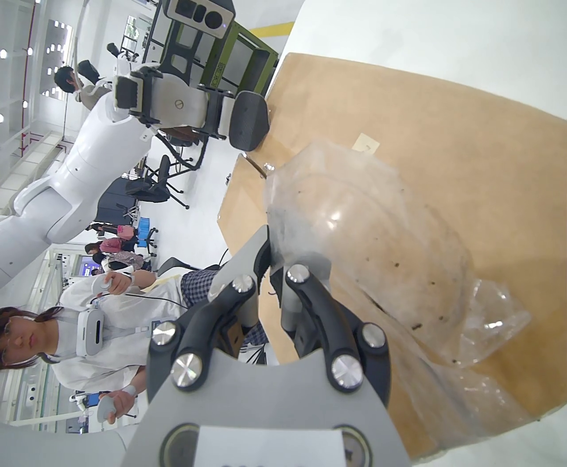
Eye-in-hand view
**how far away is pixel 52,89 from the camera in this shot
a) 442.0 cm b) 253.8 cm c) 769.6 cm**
a

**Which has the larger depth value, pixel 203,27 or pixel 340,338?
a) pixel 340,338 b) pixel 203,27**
b

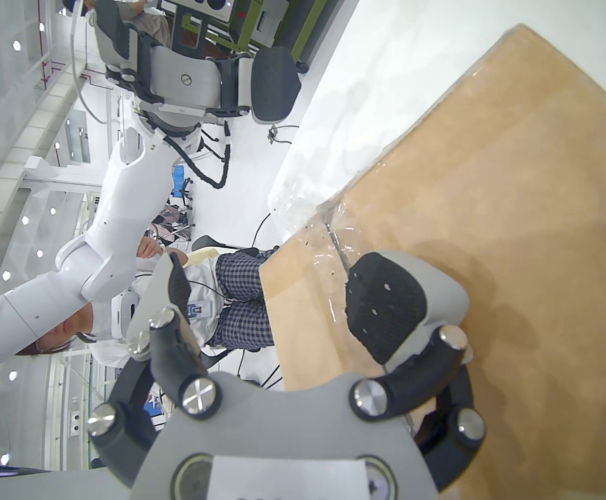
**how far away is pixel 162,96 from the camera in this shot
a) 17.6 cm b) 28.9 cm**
a

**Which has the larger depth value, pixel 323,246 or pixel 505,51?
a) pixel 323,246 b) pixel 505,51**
a

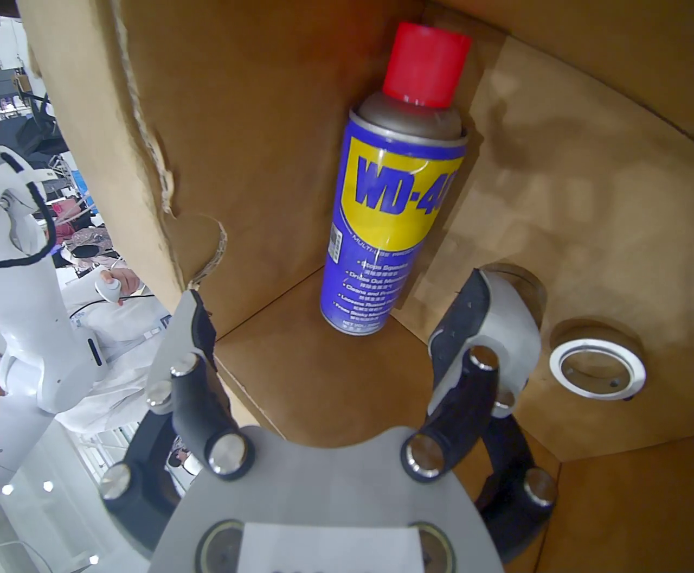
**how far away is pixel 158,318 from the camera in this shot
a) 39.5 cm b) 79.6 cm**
b

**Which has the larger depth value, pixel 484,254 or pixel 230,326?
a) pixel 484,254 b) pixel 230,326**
b

